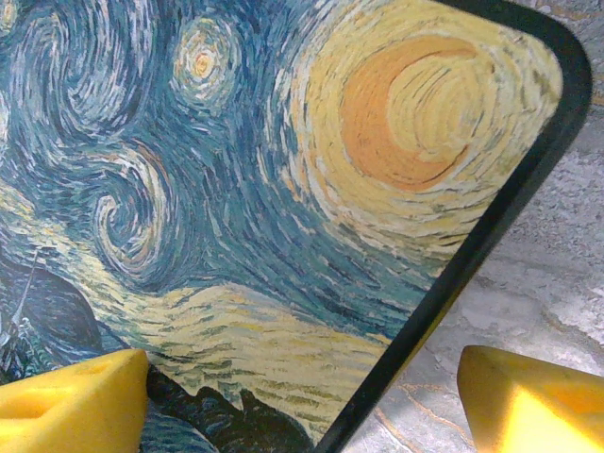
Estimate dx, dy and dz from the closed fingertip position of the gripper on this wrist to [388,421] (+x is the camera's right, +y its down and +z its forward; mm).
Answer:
(34, 44, 56)

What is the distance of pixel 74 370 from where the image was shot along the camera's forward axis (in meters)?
0.079

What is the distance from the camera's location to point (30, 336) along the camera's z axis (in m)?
0.102

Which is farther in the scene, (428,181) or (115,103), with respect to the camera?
(115,103)

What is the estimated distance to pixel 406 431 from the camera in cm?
14.6

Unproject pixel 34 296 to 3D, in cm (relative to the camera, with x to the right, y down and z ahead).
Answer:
(-7.5, 2.0, 10.1)

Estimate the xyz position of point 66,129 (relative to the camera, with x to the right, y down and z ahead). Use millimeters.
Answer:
(-65, -26, 99)

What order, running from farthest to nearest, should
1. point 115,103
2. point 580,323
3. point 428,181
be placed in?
point 580,323, point 115,103, point 428,181

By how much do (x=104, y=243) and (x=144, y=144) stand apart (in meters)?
0.028

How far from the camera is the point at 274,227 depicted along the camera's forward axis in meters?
0.080

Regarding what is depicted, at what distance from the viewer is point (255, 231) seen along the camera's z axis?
8.2cm

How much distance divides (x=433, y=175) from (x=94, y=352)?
9.5 cm

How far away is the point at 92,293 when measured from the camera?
9.6 centimetres

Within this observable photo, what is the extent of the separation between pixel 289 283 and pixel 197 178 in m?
0.033

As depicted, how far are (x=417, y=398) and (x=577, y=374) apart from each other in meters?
0.081

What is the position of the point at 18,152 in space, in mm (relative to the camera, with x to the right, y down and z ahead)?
(-81, -21, 103)

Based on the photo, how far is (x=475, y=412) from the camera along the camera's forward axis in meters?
0.088

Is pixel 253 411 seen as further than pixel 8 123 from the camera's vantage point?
No

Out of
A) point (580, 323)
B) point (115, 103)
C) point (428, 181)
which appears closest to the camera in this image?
point (428, 181)

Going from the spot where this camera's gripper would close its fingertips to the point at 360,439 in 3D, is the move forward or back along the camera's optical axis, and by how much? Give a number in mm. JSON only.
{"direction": "forward", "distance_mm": 62}

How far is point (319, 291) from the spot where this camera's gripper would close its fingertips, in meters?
0.028

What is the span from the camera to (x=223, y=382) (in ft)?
0.278

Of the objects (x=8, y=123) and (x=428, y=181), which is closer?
(x=428, y=181)

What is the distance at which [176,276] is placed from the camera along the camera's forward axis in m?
0.089

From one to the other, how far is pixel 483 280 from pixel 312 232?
3.43 inches

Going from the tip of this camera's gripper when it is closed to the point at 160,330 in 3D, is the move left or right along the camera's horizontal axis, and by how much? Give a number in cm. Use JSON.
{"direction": "left", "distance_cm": 3.6}
